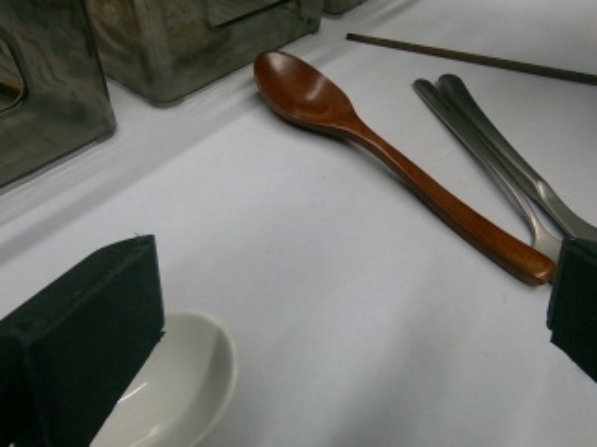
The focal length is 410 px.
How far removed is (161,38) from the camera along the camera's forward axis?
19.2 cm

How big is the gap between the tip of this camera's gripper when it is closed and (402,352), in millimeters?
49

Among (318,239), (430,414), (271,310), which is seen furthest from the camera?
(318,239)

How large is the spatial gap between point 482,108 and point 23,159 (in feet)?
0.799

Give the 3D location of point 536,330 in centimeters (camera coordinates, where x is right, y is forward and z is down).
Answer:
(8.9, 14.6, 4.0)

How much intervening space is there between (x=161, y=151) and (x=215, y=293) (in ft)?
0.273

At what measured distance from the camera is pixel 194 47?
208 mm

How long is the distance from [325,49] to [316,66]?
2.6cm

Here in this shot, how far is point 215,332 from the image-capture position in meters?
0.135

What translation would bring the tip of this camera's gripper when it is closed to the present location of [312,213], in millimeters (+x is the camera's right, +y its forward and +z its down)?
(-9, 64, -12)

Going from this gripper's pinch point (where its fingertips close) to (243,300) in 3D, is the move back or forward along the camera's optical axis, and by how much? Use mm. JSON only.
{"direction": "forward", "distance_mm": 33}

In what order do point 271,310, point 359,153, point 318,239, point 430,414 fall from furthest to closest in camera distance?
point 359,153
point 318,239
point 271,310
point 430,414

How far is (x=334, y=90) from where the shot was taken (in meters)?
0.218

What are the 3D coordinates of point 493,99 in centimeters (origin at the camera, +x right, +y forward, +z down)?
(12.7, 25.6, -8.1)

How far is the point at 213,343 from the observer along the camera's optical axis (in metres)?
0.133

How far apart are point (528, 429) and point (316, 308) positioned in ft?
0.256

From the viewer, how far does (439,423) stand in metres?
0.123

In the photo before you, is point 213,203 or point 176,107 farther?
point 176,107

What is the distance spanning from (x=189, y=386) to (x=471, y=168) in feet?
0.549

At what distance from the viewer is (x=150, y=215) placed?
0.554 ft

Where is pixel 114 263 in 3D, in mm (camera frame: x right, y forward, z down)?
(-33, 74, 7)

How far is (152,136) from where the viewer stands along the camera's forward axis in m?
0.201

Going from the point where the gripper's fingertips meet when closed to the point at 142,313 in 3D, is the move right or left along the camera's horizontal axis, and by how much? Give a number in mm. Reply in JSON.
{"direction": "left", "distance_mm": 46}

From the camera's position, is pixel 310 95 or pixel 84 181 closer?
pixel 84 181

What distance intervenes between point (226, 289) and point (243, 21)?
0.158 m

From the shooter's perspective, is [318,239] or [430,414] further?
[318,239]

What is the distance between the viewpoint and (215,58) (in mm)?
223
